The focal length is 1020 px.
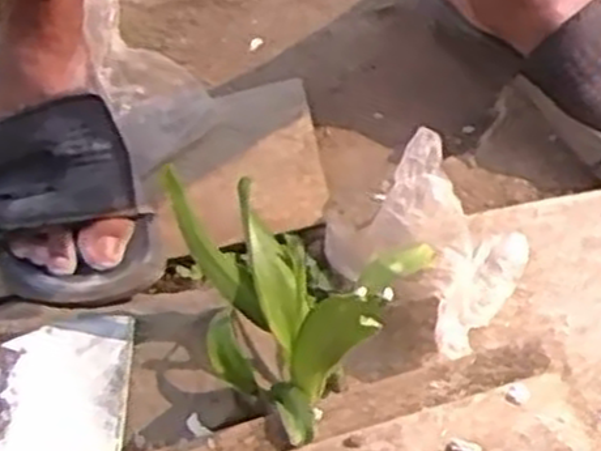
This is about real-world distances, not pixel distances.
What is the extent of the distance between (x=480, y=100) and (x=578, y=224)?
0.142 meters

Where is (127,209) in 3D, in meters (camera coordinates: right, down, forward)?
(-0.115, -0.010, 0.689)

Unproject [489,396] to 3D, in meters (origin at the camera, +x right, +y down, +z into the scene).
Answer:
(0.101, 0.091, 0.541)

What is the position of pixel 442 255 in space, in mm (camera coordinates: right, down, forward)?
(88, 19, 634)

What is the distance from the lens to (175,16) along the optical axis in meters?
0.833

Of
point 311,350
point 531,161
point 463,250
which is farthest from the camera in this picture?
point 531,161

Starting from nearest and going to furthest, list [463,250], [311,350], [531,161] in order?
[311,350], [463,250], [531,161]

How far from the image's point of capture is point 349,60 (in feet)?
2.627

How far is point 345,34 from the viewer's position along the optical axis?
2.662ft

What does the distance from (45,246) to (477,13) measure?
33.2 cm

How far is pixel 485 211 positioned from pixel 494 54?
0.475ft

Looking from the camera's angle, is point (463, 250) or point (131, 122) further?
point (131, 122)

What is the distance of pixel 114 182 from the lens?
687 mm

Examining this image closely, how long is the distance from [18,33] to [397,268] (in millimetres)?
300

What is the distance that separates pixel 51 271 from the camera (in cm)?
68.3

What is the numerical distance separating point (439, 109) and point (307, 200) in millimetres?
136

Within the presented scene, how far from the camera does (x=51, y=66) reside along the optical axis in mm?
703

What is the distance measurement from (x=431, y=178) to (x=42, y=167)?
0.839ft

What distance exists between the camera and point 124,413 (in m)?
0.570

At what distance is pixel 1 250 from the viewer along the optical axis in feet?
2.273

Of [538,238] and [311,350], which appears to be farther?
[538,238]

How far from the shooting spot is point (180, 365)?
0.580 meters
